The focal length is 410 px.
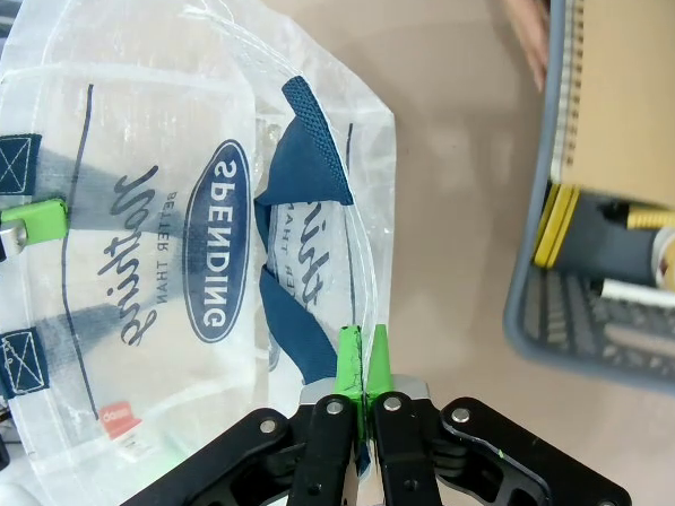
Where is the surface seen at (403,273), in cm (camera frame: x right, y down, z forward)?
(5.5, 1.7, 34.1)

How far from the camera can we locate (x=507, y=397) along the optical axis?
0.31 meters

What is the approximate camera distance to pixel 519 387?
0.31 meters

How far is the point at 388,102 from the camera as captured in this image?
335 mm

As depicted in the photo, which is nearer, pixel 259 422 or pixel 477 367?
pixel 259 422

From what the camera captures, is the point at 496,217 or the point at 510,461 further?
the point at 496,217

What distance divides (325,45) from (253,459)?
361 millimetres

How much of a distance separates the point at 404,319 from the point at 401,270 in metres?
0.04

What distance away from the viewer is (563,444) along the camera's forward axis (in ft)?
0.96

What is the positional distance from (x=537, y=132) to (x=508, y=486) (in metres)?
0.28

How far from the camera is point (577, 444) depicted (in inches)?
11.38

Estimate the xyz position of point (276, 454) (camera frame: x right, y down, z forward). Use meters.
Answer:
(-0.015, 0.049, 0.092)

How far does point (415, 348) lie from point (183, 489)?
0.29 metres

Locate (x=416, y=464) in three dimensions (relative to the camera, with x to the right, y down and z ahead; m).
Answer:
(0.017, 0.046, 0.079)

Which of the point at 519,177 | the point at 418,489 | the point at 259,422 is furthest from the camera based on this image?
the point at 519,177

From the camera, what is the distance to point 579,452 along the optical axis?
0.946 ft

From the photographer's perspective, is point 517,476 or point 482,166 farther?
point 482,166

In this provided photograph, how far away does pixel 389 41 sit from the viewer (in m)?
0.33

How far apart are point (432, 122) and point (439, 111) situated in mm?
11

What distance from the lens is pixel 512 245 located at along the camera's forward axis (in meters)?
0.30

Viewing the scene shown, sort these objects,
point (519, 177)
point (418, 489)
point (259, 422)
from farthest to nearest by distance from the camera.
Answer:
1. point (519, 177)
2. point (259, 422)
3. point (418, 489)

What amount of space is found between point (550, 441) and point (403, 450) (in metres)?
0.30

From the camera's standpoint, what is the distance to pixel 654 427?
261mm
